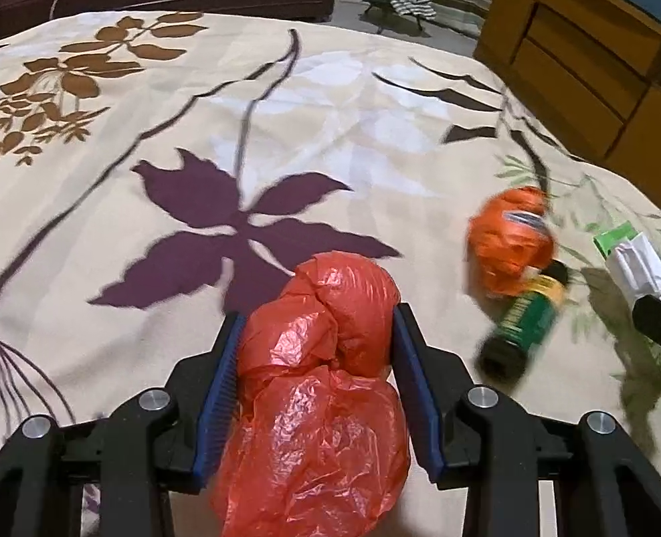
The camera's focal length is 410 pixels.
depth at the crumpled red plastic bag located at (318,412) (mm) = 93
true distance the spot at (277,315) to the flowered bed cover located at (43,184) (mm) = 157
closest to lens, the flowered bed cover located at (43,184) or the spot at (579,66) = flowered bed cover located at (43,184)
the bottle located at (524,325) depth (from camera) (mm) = 149
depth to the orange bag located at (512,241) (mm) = 164
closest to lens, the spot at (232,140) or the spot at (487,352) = spot at (487,352)
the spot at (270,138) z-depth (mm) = 217
